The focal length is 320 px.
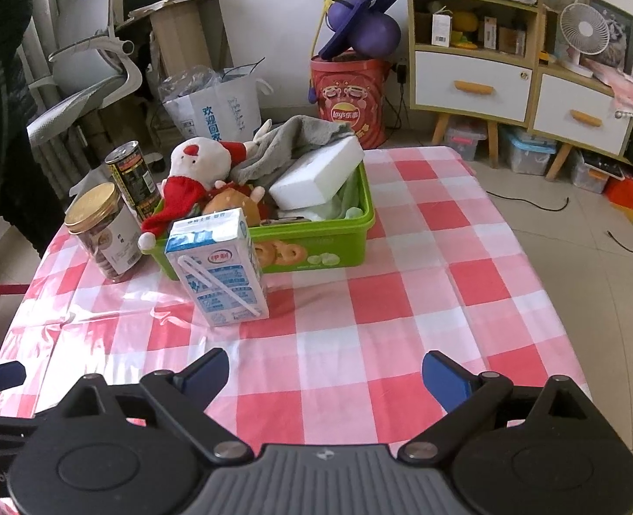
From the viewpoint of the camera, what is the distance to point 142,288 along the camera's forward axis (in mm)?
361

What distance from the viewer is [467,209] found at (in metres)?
0.39

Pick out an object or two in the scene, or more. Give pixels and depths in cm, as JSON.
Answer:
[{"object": "gold-lidded cookie jar", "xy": [103, 233], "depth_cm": 32.8}, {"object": "grey cloth", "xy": [296, 137], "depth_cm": 35.8}, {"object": "white foam block", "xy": [318, 172], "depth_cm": 30.8}, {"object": "green plastic bin", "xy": [318, 237], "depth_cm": 30.8}, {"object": "Santa plush", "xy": [196, 163], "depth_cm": 32.1}, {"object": "milk carton", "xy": [218, 268], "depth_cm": 25.5}]

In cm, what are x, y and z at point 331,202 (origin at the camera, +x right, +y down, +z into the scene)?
(1.5, -5.7, 33.4)

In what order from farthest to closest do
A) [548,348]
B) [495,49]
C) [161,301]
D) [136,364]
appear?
1. [495,49]
2. [161,301]
3. [136,364]
4. [548,348]

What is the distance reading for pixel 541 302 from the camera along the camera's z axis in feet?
0.90

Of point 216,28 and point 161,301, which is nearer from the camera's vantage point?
point 161,301

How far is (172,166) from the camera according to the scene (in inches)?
12.81

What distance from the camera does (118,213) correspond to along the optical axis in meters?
0.34

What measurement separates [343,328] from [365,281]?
60 millimetres

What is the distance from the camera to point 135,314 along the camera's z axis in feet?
1.09

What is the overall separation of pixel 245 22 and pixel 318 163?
1226mm

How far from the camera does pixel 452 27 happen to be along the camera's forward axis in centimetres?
76.5

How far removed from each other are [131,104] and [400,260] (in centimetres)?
182.2

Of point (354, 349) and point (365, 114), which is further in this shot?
point (365, 114)

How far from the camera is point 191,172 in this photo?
319 millimetres

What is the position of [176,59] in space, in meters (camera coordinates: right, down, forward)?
(-0.579, -0.827, 1.074)

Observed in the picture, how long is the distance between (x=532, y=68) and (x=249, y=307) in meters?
0.99
